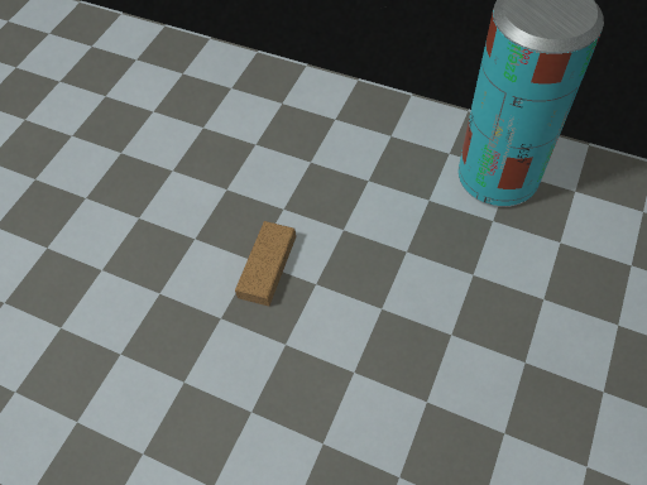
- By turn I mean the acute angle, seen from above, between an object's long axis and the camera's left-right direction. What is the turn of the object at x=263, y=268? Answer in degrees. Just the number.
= 73
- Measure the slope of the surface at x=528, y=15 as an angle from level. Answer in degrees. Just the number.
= 0
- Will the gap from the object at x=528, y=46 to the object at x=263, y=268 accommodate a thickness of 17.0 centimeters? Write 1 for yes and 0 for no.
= 0
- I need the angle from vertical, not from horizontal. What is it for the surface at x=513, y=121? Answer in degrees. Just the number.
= 0
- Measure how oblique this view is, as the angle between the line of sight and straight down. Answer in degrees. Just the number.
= 32
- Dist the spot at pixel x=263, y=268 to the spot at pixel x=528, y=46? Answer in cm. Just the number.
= 18.9
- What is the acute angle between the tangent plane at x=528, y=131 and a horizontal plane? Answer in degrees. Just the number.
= 90
